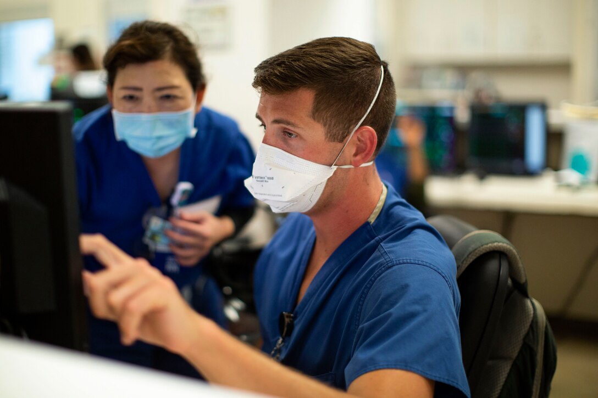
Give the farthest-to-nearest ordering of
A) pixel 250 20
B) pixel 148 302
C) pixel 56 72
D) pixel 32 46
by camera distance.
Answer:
1. pixel 32 46
2. pixel 56 72
3. pixel 250 20
4. pixel 148 302

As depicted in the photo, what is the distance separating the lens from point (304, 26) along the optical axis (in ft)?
9.98

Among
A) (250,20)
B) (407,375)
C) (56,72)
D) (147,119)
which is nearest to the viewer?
(407,375)

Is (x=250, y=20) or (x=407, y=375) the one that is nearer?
(x=407, y=375)

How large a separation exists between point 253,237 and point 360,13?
2.35 metres

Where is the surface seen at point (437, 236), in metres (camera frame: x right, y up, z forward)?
(0.26, -0.07, 1.03)

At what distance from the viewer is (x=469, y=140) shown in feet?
10.4

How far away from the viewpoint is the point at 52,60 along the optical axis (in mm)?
4016

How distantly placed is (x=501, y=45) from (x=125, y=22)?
372 cm

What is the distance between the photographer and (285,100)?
102 cm

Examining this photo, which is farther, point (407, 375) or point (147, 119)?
point (147, 119)

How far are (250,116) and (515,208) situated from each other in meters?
1.40

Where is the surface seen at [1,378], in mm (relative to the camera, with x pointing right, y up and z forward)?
(-249, -150, 465)

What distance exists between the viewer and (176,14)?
3.04 m

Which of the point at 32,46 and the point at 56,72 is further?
the point at 32,46

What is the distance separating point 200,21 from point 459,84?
360 centimetres

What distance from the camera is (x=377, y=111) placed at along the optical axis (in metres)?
1.06

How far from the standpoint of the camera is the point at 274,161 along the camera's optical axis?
3.52ft

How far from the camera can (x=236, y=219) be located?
5.54ft

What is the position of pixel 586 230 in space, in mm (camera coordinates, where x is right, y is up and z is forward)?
(1167, -129, 2250)

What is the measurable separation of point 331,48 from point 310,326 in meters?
0.52

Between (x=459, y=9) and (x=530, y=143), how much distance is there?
326 cm

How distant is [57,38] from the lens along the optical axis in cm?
466
